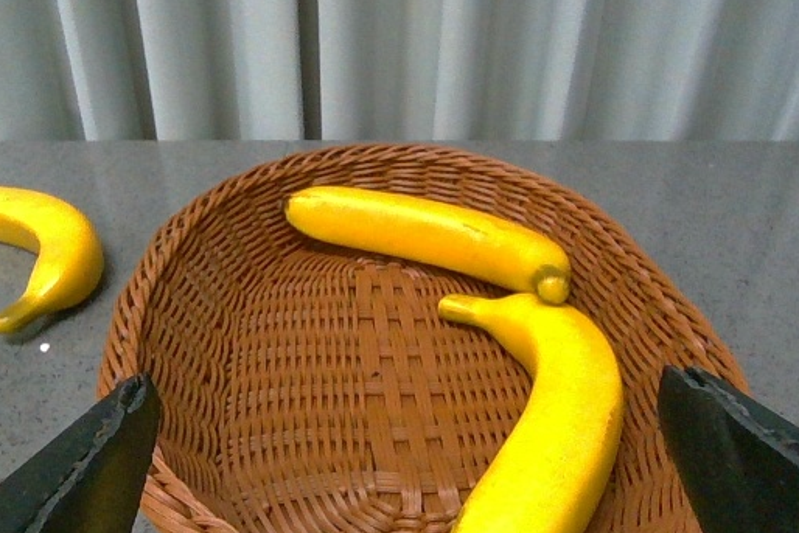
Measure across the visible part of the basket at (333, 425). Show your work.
True size: about 24.6 cm
Opposite edges: (100, 378), (743, 378)
Apparent size = 743 - 100 = 643 px
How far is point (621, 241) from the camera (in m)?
0.325
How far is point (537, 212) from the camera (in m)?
0.382
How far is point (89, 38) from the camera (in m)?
0.594
